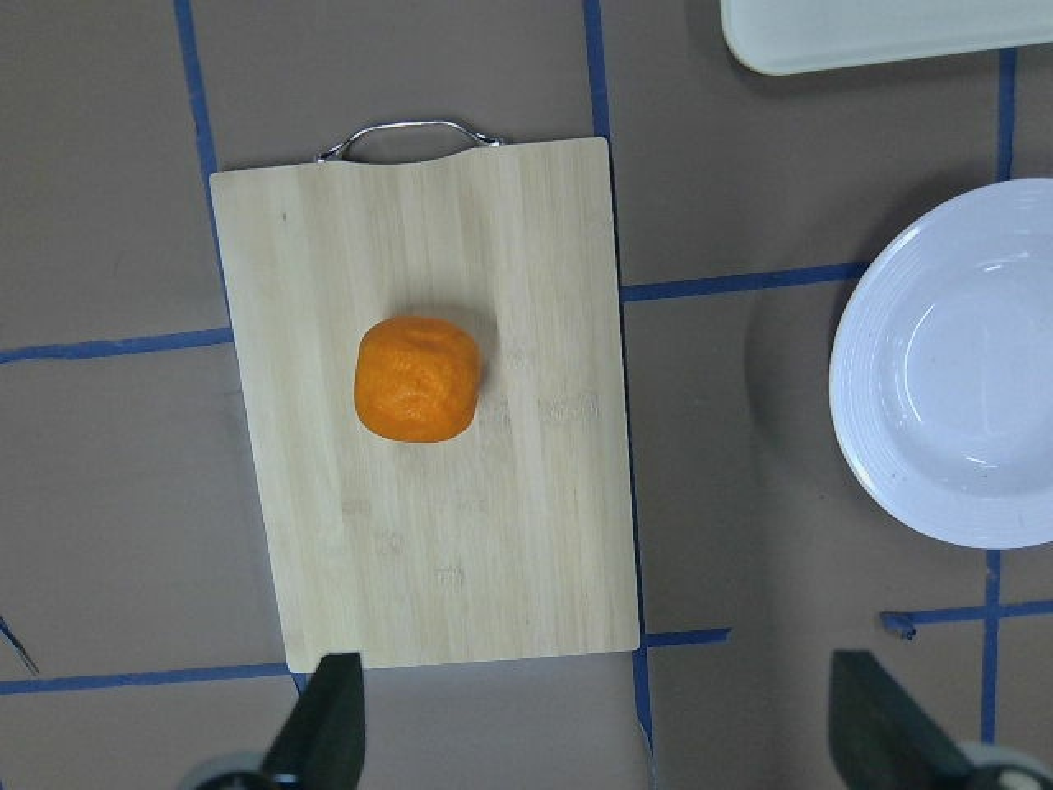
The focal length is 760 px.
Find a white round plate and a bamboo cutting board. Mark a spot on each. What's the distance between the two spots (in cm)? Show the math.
White round plate: pixel (941, 362), depth: about 47.2 cm
Bamboo cutting board: pixel (473, 547), depth: about 49.9 cm
Offset across the image: about 31.7 cm
Depth offset = 49.9 - 47.2 = 2.7 cm
Straight-line distance = sqrt(offset across the image^2 + depth offset^2) = sqrt(31.7^2 + 2.7^2) = 31.8 cm
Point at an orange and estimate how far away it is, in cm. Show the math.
Location: (418, 371)
Edges: (410, 442), (424, 317)
Size in pixels = sqrt((424 - 410)^2 + (442 - 317)^2) = 126 px
Physical size: about 7.2 cm
Depth = focal length * physical size / size in pixels = 760 * 7.2 / 126 = 43.4 cm
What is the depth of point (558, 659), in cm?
52.3
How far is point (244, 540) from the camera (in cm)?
51.2
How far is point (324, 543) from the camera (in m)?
0.501
